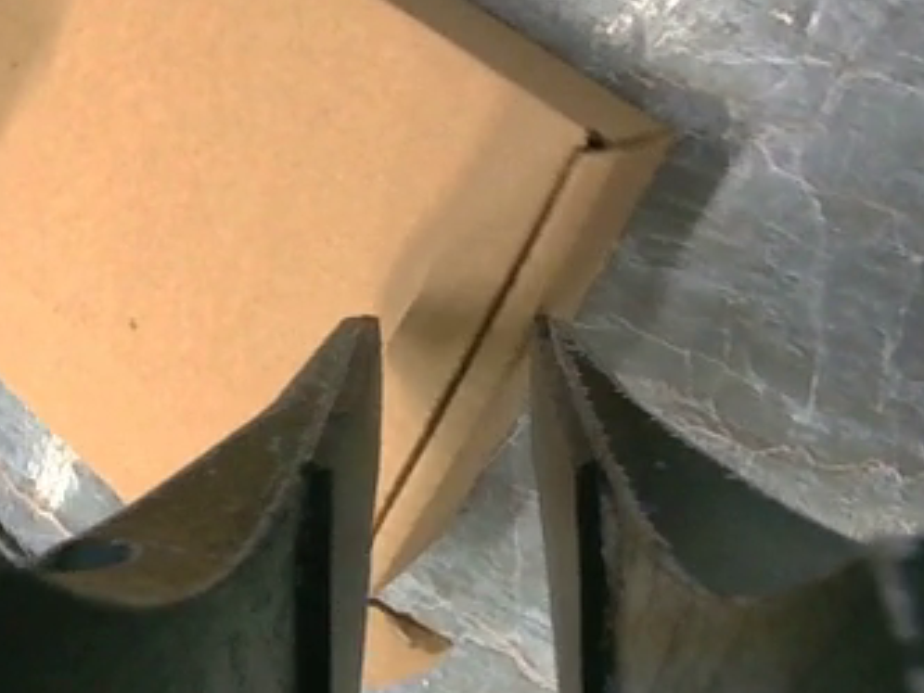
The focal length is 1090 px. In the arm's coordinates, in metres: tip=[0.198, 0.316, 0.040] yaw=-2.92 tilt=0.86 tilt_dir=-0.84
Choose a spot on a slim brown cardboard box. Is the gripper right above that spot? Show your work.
Slim brown cardboard box: pixel (190, 129)
Where the gripper would land: (460, 342)
Error right in the image ≈ -0.048 m
Error up in the image ≈ 0.027 m
Image right, in the arm's axes = (cos(yaw), sin(yaw)) = (cos(-2.92), sin(-2.92)) = (-0.976, -0.220)
Image up, in the arm's axes = (-sin(yaw), cos(yaw)) = (0.220, -0.976)
Move = error right × image right + error up × image up = -0.048 × (-0.976, -0.220) + 0.027 × (0.220, -0.976) = (0.053, -0.016) m
Target = tip + move = (0.198, 0.316) + (0.053, -0.016) = (0.251, 0.300) m
Length of the move = √(0.053² + (-0.016)²) = 0.055 m
Lined up (within 0.02 m)? 0.055 ≥ 0.02, so no
